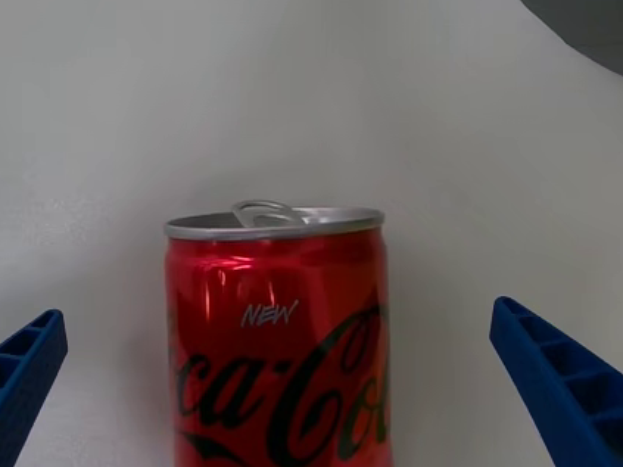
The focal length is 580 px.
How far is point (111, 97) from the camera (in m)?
0.16
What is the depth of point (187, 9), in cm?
16.5
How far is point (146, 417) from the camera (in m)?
0.16
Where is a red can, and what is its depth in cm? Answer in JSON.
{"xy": [282, 388], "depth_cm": 11.2}
